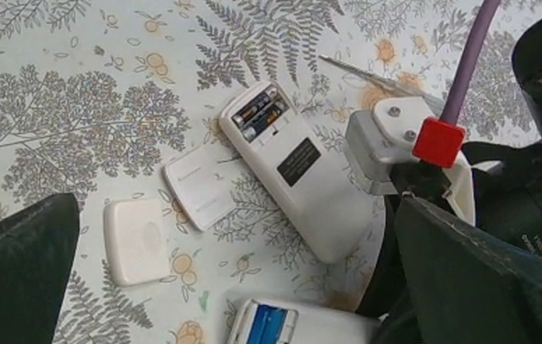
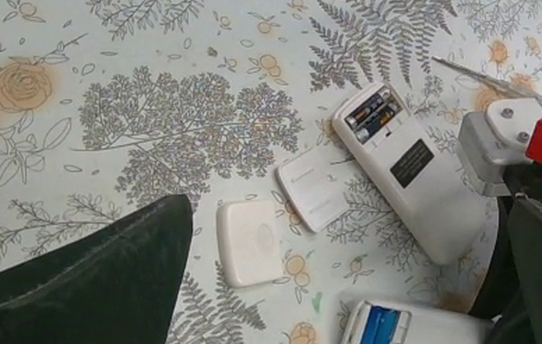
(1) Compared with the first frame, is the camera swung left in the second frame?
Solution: Yes.
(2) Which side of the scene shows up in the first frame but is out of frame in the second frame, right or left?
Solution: Right.
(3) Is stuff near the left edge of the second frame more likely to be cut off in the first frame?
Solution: Yes.
